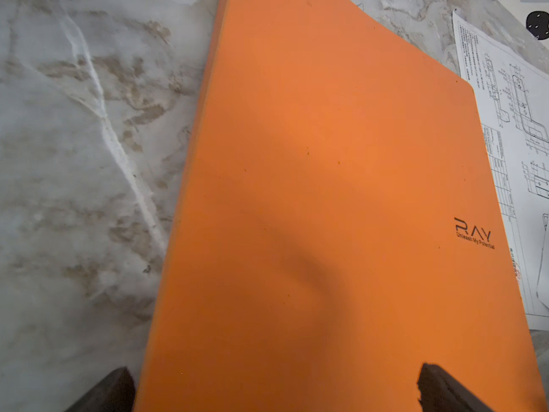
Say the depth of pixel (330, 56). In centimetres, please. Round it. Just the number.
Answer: 18
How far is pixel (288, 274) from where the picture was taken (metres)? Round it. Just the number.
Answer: 0.12
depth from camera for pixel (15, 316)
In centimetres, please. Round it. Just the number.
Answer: 10
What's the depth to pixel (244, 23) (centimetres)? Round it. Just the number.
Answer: 15
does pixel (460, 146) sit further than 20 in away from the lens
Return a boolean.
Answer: false
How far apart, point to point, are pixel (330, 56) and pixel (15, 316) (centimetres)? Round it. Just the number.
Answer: 19
